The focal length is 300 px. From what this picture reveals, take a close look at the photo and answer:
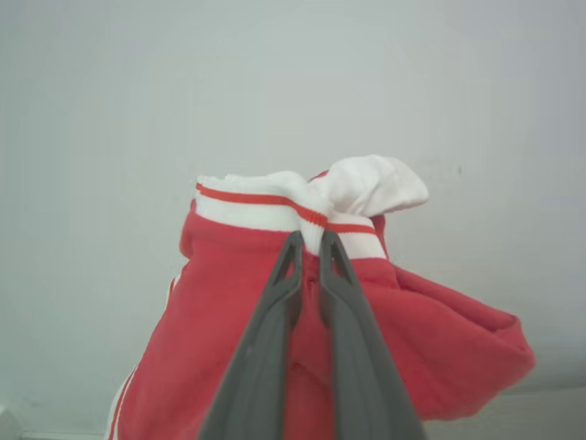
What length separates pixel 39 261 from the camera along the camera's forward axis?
433 mm

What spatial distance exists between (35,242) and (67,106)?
20.1cm

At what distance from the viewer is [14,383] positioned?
0.517 metres

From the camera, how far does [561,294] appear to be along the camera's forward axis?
1.346 feet

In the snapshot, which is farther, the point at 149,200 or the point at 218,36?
the point at 149,200

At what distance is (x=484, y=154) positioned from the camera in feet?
1.166

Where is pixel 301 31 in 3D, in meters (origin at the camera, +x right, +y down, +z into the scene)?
(0.011, -0.208, 0.332)

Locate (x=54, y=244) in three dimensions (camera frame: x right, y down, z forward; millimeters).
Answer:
(-336, 34, 422)

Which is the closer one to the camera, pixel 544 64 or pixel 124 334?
pixel 544 64

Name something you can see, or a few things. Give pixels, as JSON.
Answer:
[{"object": "garment", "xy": [208, 318]}]

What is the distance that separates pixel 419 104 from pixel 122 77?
0.348m

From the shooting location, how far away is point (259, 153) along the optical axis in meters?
0.371

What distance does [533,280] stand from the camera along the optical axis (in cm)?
40.5

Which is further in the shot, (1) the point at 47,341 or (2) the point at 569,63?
(1) the point at 47,341

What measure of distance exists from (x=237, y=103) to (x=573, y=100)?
0.400 meters

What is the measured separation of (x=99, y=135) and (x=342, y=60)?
0.305 meters

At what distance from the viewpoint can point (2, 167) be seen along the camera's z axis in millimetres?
390

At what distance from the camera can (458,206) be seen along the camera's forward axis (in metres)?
0.377
